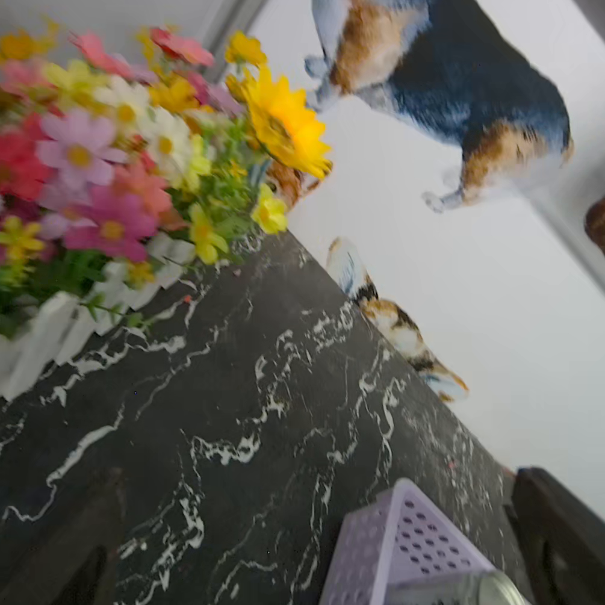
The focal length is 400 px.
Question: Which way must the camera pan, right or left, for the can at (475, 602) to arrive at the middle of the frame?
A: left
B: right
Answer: B: right

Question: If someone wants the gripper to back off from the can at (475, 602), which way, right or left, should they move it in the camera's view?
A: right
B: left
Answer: B: left

